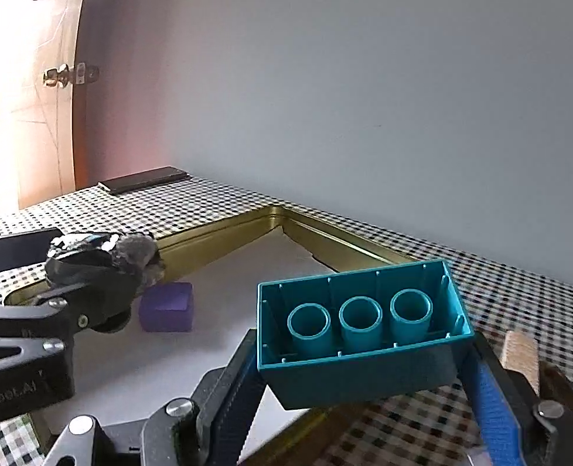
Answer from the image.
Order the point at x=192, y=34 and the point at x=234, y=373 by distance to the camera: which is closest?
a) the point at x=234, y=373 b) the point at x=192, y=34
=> a) the point at x=234, y=373
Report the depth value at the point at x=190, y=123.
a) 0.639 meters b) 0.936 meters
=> a) 0.639 meters
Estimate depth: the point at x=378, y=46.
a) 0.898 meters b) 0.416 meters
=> b) 0.416 meters
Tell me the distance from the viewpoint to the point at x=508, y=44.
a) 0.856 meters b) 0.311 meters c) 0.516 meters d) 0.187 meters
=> b) 0.311 meters
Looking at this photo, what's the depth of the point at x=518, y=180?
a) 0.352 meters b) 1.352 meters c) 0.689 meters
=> a) 0.352 meters
